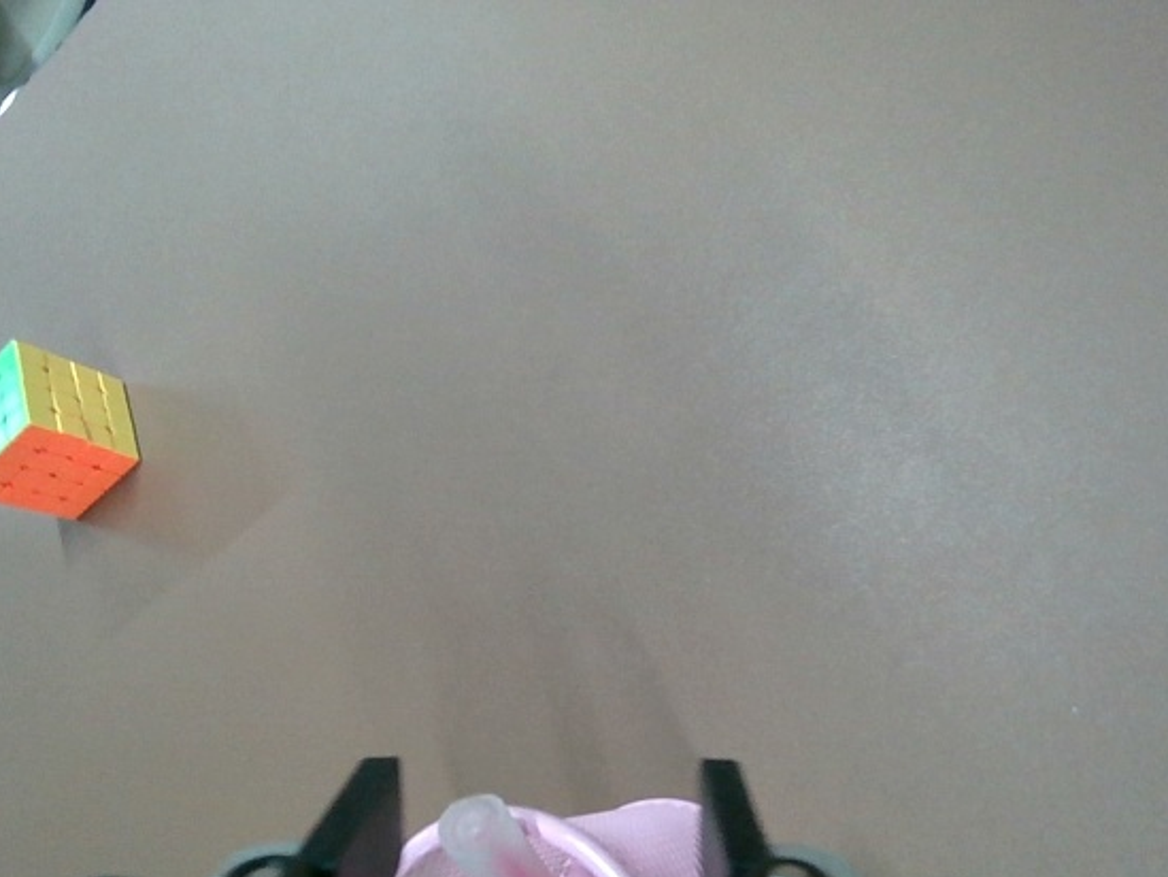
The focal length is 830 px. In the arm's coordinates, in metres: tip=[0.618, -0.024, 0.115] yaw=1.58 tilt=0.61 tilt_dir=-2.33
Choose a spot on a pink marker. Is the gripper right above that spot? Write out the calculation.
Pink marker: pixel (477, 829)
Spot straight below the gripper: (548, 831)
Offset right in the image ≈ -0.001 m
Offset up in the image ≈ 0.001 m
Image right, in the arm's axes = (cos(yaw), sin(yaw)) = (cos(1.58), sin(1.58)) = (-0.009, 1.000)
Image up, in the arm's axes = (-sin(yaw), cos(yaw)) = (-1.000, -0.009)
Move = offset right * image right + offset up * image up = -0.001 * (-0.009, 1.000) + 0.001 * (-1.000, -0.009) = (-0.001, -0.001) m
Target = tip + move = (0.618, -0.024) + (-0.001, -0.001) = (0.617, -0.025) m
Length of the move = sqrt((-0.001)^2 + (-0.001)^2) = 0.001 m
Lined up (within 0.02 m)? 0.001 < 0.02, so yes
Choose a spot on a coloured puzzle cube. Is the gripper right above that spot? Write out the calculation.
Coloured puzzle cube: pixel (43, 435)
Spot straight below the gripper: (548, 831)
Offset right in the image ≈ -0.313 m
Offset up in the image ≈ 0.177 m
Image right, in the arm's axes = (cos(yaw), sin(yaw)) = (cos(1.58), sin(1.58)) = (-0.009, 1.000)
Image up, in the arm's axes = (-sin(yaw), cos(yaw)) = (-1.000, -0.009)
Move = offset right * image right + offset up * image up = -0.313 * (-0.009, 1.000) + 0.177 * (-1.000, -0.009) = (-0.174, -0.315) m
Target = tip + move = (0.618, -0.024) + (-0.174, -0.315) = (0.444, -0.339) m
Length of the move = sqrt((-0.174)^2 + (-0.315)^2) = 0.360 m
Lined up (within 0.02 m)? 0.360 >= 0.02, so no
